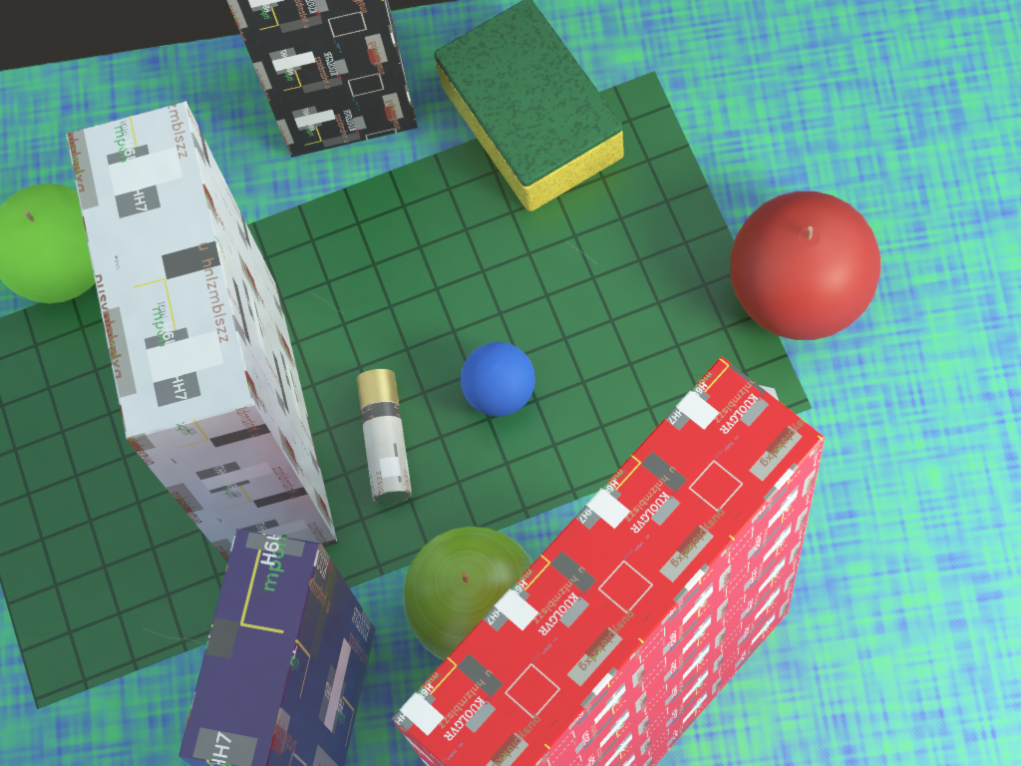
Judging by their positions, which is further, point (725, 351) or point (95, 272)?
point (725, 351)

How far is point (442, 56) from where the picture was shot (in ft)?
3.613

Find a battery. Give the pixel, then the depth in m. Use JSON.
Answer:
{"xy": [384, 436], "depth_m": 1.044}

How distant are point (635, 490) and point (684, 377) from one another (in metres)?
0.320

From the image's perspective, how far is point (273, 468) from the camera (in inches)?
36.16

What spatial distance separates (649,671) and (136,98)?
0.539 m

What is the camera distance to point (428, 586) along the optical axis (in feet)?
3.190

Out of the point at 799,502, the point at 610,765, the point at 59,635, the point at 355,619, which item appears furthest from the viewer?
the point at 59,635

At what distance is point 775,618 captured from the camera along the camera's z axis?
3.243 ft

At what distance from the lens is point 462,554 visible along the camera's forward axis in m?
0.974

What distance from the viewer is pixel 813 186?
109.8 centimetres

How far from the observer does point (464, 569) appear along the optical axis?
3.181 ft

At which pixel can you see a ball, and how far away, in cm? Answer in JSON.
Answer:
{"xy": [498, 379], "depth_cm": 103.1}

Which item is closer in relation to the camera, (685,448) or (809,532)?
(685,448)

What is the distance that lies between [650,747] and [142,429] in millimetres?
287

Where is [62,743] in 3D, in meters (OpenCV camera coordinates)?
(-0.233, 0.187, 1.022)

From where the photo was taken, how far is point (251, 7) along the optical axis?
981mm

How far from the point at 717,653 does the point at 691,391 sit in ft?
0.623

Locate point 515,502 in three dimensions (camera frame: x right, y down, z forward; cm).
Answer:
(0.3, 6.3, 104.7)
